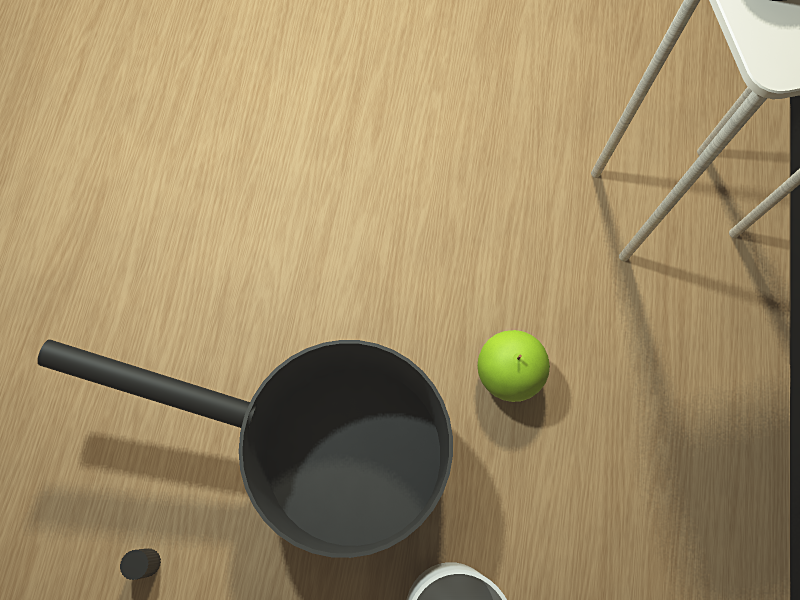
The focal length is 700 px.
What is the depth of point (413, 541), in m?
0.621
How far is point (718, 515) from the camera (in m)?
0.627
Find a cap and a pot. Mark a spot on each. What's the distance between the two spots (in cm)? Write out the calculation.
Cap: pixel (140, 563), depth ≈ 58.7 cm
Pot: pixel (317, 439), depth ≈ 64.4 cm
Offset across the image ≈ 16.9 cm
Depth offset = 64.4 - 58.7 = 5.7 cm
Distance = sqrt(offset across the image^2 + depth offset^2) = sqrt(16.9^2 + 5.7^2) = 17.8 cm
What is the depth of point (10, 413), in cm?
65.7
